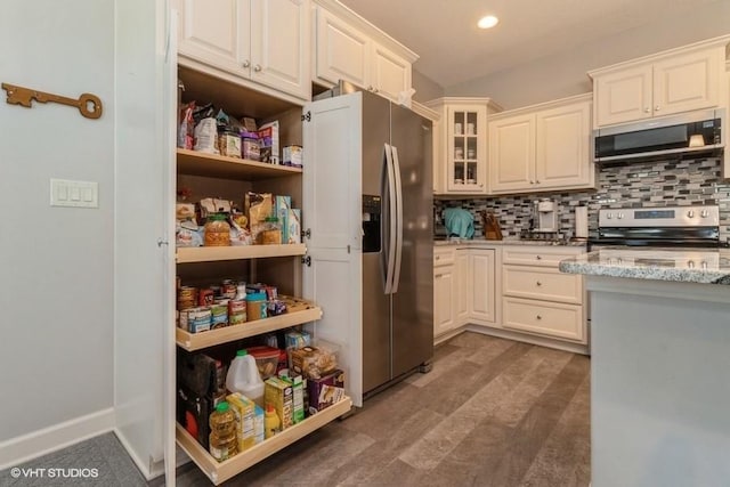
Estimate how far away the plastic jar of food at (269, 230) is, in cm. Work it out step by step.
Opposite edges: (269, 216), (269, 244)
True size ~ 15.1 cm
Size in the image = 244 - 216 = 28 px
Focal length ~ 340 px
Distance from the camera = focal length * true size / size in the image = 340 * 15.1 / 28 = 183.4 cm
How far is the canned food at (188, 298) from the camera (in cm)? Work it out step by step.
Opposite edges: (186, 285), (186, 309)
True size ~ 10.4 cm
Size in the image = 309 - 285 = 24 px
Distance from the camera = focal length * true size / size in the image = 340 * 10.4 / 24 = 147.3 cm
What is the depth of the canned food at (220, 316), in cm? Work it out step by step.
Opposite edges: (219, 299), (220, 328)
True size ~ 12.3 cm
Size in the image = sqrt((220 - 219)**2 + (328 - 299)**2) = 29 px
Distance from the camera = focal length * true size / size in the image = 340 * 12.3 / 29 = 144.2 cm
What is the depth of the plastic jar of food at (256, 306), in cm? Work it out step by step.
Opposite edges: (255, 292), (255, 320)
True size ~ 13.7 cm
Size in the image = 320 - 292 = 28 px
Distance from the camera = focal length * true size / size in the image = 340 * 13.7 / 28 = 166.4 cm
